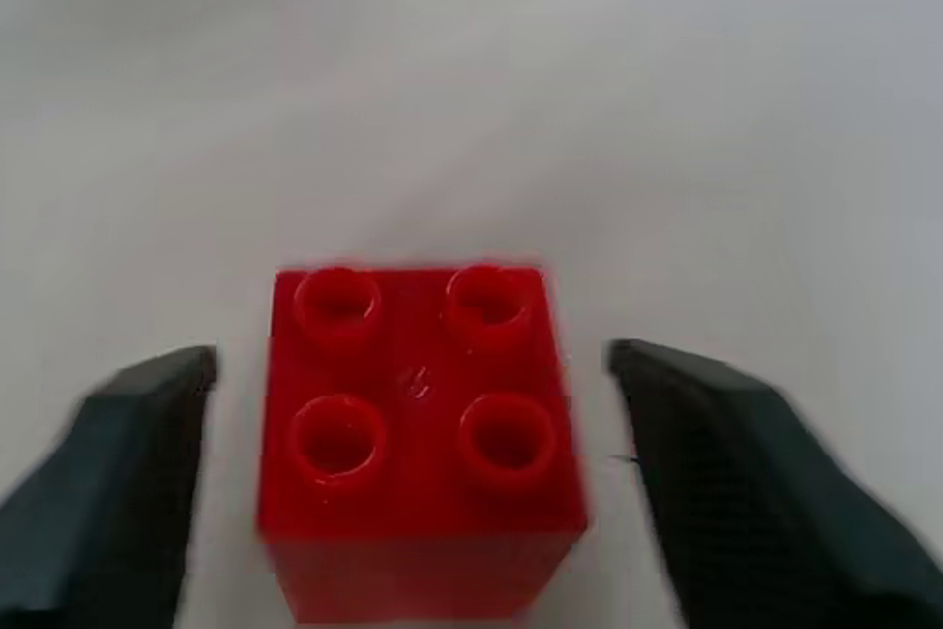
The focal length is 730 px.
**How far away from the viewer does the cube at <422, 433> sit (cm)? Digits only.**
8.1

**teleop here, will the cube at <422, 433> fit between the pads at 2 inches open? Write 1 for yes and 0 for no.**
1

